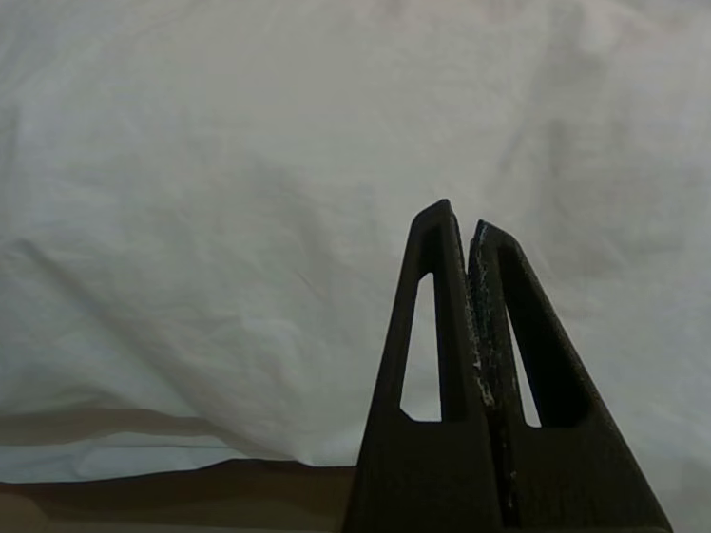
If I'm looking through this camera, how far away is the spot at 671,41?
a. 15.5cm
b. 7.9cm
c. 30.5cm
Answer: c
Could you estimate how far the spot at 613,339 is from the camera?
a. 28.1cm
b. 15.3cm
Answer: a
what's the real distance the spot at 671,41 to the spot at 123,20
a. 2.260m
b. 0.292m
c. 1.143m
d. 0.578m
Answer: b
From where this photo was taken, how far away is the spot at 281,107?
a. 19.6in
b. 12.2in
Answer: b
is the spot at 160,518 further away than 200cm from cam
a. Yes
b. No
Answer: b
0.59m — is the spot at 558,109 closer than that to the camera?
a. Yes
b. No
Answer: a
